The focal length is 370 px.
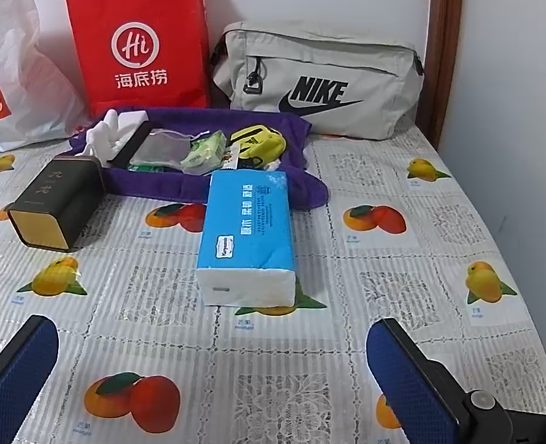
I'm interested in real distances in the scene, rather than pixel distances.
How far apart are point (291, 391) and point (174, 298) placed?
5.82 inches

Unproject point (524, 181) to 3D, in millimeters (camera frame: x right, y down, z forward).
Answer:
(436, -64, 517)

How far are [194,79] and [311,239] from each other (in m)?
0.364

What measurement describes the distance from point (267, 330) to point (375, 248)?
0.550ft

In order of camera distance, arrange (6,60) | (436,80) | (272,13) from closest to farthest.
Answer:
1. (6,60)
2. (272,13)
3. (436,80)

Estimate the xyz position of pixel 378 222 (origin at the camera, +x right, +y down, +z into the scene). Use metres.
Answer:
(0.134, 0.001, 0.449)

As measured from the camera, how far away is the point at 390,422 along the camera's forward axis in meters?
0.259

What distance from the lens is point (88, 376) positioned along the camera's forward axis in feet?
0.890

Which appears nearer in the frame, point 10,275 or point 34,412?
point 34,412

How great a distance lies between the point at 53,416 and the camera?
9.32 inches

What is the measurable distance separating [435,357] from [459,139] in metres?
0.563

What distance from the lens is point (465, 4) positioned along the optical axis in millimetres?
576

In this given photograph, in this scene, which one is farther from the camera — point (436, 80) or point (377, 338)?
point (436, 80)

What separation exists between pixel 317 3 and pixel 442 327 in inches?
24.34

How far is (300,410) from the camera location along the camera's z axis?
26.7 centimetres

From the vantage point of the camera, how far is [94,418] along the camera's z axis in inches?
9.59

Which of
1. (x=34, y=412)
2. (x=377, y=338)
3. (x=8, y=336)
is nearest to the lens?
(x=377, y=338)

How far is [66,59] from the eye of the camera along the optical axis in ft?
2.058

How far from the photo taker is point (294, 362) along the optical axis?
304mm

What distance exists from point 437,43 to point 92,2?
683 mm

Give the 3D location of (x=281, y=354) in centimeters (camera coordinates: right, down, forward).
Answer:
(1.0, 11.7, 30.9)

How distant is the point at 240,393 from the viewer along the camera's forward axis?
0.278 metres

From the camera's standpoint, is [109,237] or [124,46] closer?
[109,237]
